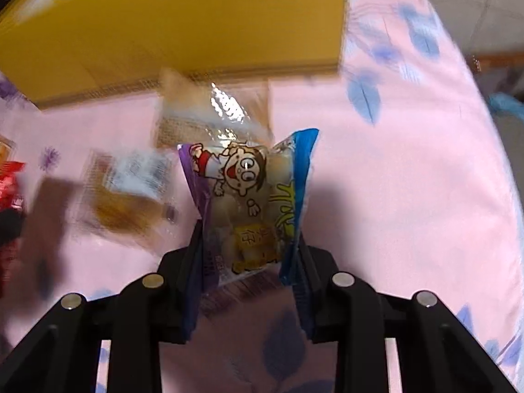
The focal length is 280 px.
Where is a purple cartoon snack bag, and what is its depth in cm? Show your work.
Position in the image: (248, 190)
Edges: (248, 143), (263, 266)
Size in the image = √((263 − 248)² + (266 − 143)²) = 124 px
True size ≈ 4.8 cm
Distance = focal length × true size / size in the image = 280 × 4.8 / 124 = 10.8 cm
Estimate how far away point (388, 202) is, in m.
0.17
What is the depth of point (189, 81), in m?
0.21
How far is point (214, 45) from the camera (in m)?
0.19
